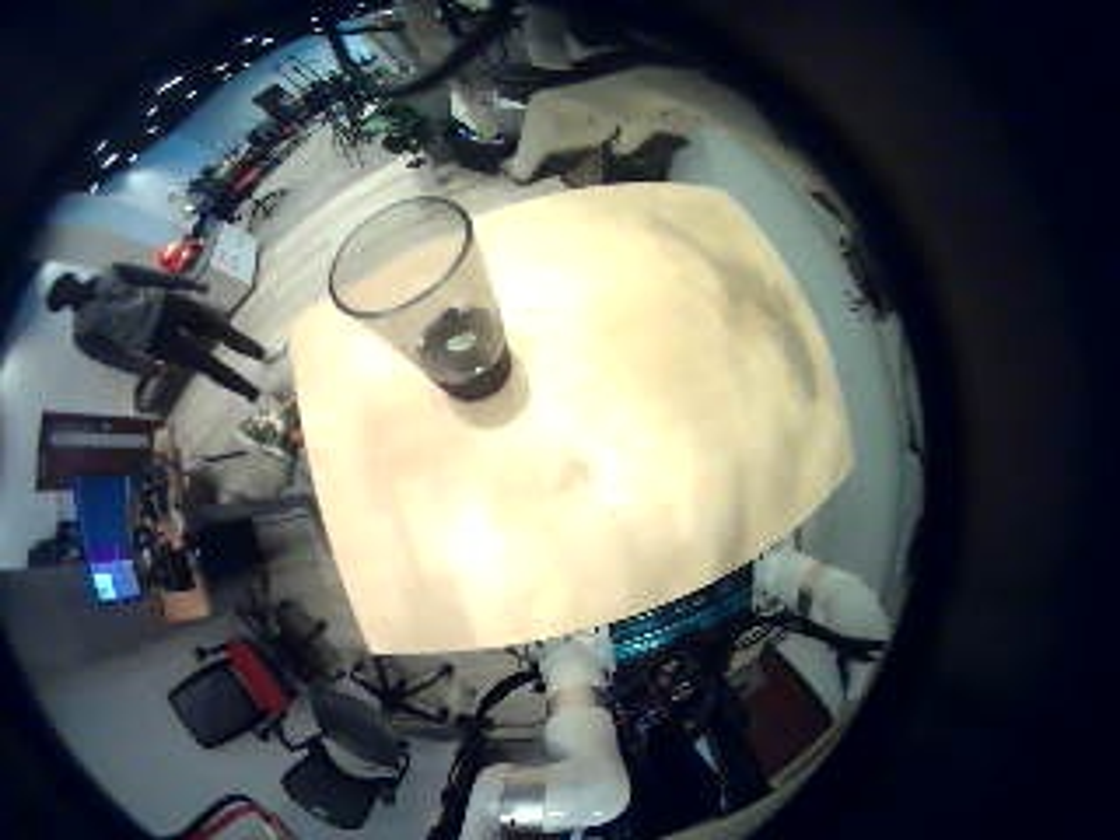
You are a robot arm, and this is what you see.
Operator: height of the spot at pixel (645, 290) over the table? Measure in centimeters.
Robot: around 0.0 cm
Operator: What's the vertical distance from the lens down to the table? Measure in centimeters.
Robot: around 38.7 cm
